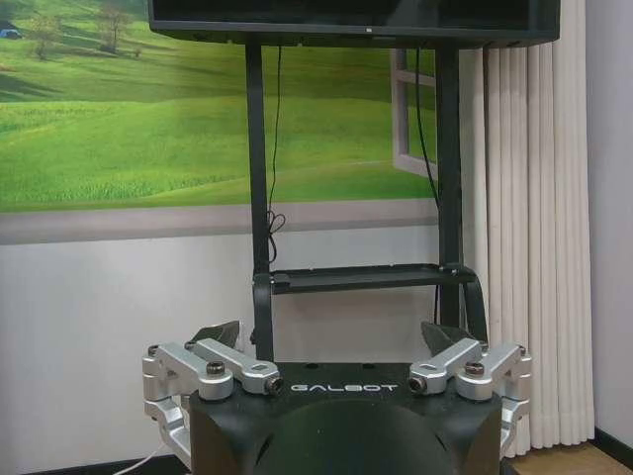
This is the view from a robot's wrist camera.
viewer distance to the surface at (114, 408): 42.2 in
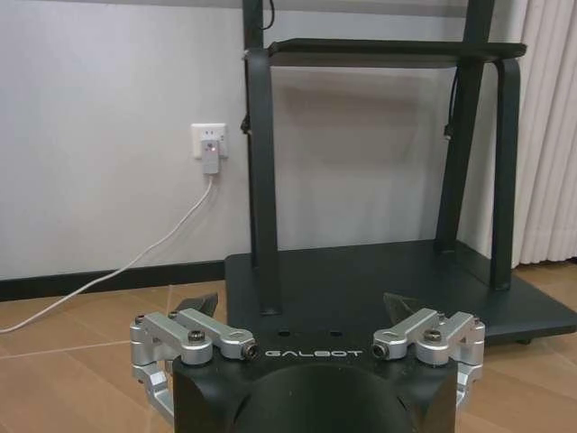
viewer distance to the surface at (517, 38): 31.9 in
